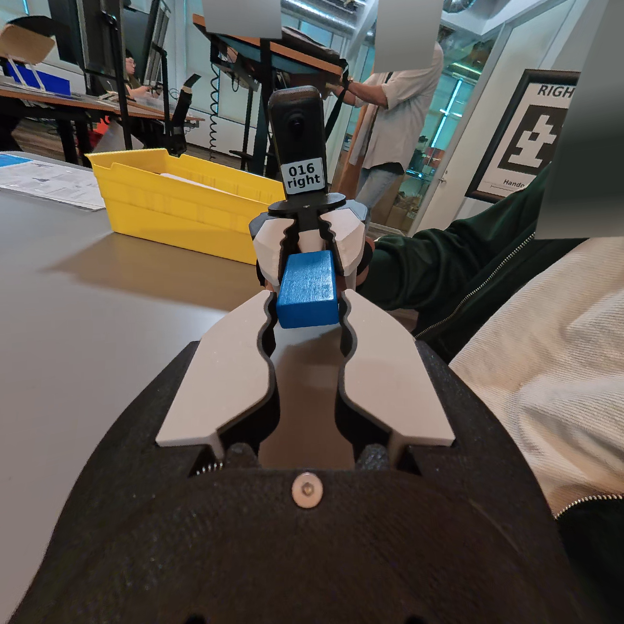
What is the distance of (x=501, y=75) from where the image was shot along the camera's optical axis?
276.6cm

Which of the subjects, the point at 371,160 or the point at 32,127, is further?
the point at 32,127

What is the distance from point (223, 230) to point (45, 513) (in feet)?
1.111

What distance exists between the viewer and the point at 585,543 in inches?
6.70

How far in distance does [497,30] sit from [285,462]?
466.1 cm

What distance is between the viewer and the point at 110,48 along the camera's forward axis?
36.01 inches

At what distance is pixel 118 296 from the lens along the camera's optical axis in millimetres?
283

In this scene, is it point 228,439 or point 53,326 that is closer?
point 228,439

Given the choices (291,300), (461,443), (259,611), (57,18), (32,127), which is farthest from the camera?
(57,18)

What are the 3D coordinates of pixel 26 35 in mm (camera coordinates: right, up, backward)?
(-1769, 1714, -1624)

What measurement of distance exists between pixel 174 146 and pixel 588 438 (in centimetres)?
417.1

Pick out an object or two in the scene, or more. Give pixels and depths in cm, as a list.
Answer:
- grey tabletop (101, 337): 23.4 cm

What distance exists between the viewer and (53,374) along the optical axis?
19.5cm

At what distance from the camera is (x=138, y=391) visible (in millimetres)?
201

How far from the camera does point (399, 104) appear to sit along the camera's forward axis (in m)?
1.678

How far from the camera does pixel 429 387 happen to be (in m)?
0.076

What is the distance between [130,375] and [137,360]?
1.7cm

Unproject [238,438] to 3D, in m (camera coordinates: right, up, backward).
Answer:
(-0.019, -0.032, -0.066)
